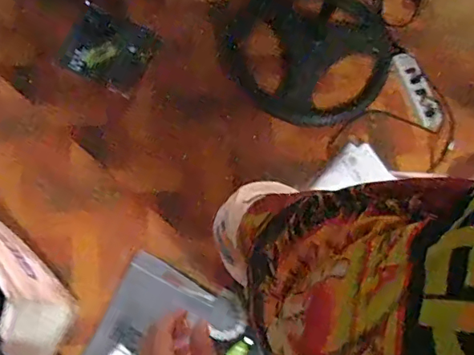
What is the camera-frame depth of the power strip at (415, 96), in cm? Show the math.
Opposite edges: (399, 52), (437, 131)
True size across the line of sight: about 26.1 cm
Size in the image = sqrt((437 - 399)^2 + (131 - 52)^2) = 88 px
Focal length: about 500 px
Distance = focal length * true size / size in the image = 500 * 26.1 / 88 = 148.3 cm
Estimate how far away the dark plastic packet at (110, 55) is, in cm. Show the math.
Opposite edges: (70, 33), (146, 68)
True size across the line of sight: about 25.5 cm
Size in the image = sqrt((146 - 70)^2 + (68 - 33)^2) = 84 px
Distance = focal length * true size / size in the image = 500 * 25.5 / 84 = 151.8 cm
